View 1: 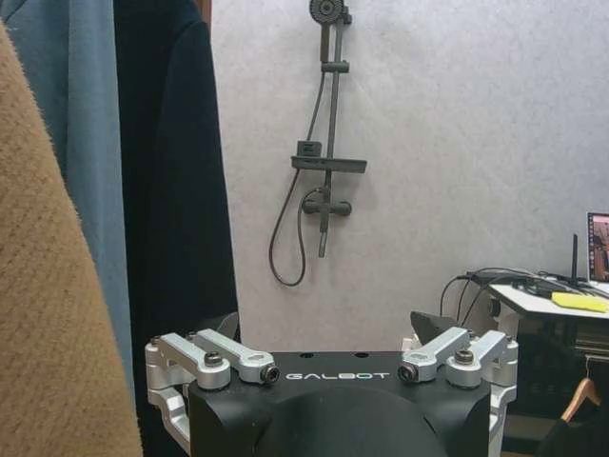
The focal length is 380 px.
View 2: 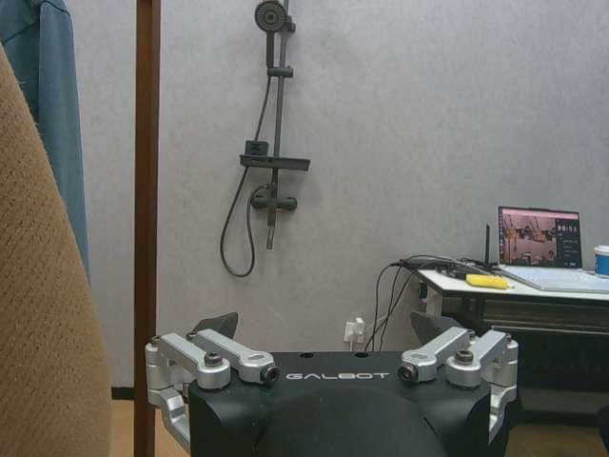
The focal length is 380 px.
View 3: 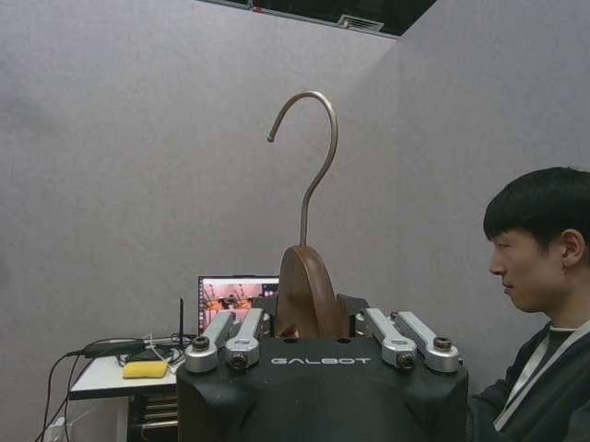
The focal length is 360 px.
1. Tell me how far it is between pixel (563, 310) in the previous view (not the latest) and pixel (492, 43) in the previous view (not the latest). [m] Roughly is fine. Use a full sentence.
As the crow flies, pixel (563, 310) in the previous view (not the latest) to pixel (492, 43) in the previous view (not the latest) is 1.1 metres.
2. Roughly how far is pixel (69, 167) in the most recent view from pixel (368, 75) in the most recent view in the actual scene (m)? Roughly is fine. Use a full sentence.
Taking depth into account, pixel (69, 167) in the most recent view and pixel (368, 75) in the most recent view are 1.4 metres apart.
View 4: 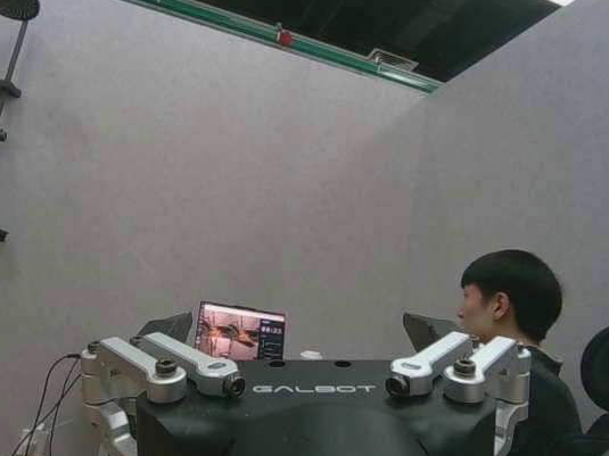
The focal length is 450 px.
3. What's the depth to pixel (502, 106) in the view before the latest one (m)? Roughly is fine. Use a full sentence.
Pixel (502, 106) in the view before the latest one lies at roughly 1.2 metres from the camera.
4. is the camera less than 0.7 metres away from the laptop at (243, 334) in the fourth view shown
no
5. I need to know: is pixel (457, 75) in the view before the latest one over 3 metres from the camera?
no
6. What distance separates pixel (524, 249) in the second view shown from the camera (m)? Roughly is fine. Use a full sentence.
From the lens, pixel (524, 249) in the second view shown is about 1.4 metres away.
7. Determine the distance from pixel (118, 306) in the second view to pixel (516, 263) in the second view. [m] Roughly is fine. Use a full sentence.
Pixel (516, 263) in the second view lies at a distance from pixel (118, 306) in the second view of about 1.7 metres.
